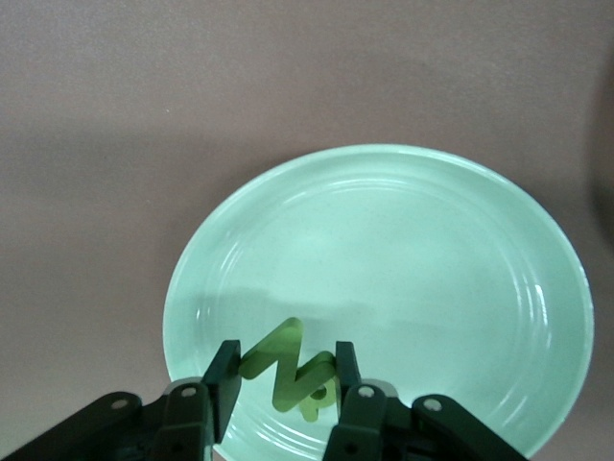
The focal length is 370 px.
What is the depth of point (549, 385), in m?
0.18
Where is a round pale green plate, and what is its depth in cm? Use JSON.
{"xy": [406, 252], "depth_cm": 18.2}
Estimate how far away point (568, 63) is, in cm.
15.7
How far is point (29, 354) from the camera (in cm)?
22.2
